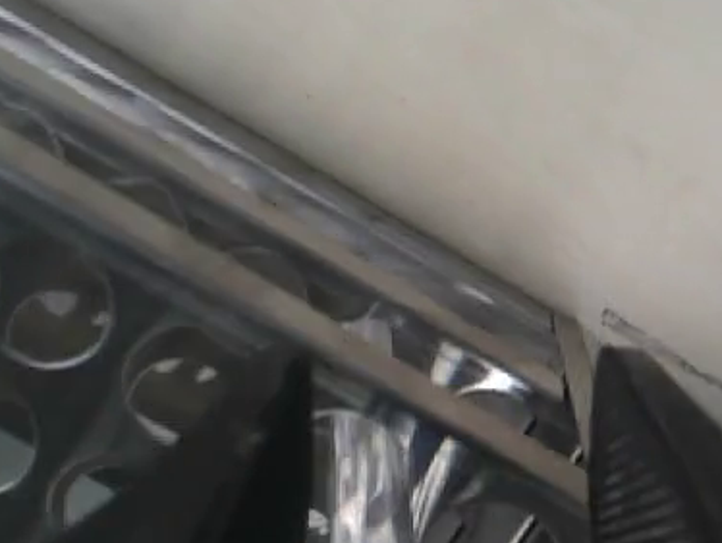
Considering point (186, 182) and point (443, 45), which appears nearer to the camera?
point (186, 182)

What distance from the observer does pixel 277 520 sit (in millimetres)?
104

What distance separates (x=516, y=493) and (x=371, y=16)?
0.383 feet

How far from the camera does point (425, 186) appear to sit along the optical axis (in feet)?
0.74

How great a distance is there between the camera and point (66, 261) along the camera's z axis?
145mm

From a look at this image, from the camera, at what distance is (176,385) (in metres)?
0.15

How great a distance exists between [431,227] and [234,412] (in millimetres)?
132

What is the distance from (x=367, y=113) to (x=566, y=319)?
0.07 m

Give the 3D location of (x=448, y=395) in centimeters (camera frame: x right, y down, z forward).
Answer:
(1.4, 1.9, 14.9)

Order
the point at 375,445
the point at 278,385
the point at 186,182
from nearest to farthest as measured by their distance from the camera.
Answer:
the point at 278,385, the point at 375,445, the point at 186,182

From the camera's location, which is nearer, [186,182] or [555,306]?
[186,182]

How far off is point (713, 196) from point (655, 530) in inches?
5.55

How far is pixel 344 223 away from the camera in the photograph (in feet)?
0.71

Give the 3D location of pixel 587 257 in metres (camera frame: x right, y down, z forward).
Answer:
(0.054, -0.003, 0.223)

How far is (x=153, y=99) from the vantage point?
0.22 m

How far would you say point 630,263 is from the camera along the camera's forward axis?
222 mm

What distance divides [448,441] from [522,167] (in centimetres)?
9.3

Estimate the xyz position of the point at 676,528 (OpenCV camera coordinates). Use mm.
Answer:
(28, 23, 85)

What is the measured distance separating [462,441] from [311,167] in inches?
3.91

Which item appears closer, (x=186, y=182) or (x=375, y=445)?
(x=375, y=445)

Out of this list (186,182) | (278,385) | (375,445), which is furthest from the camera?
(186,182)

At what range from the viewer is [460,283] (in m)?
0.22

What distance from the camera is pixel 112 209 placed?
0.14 meters
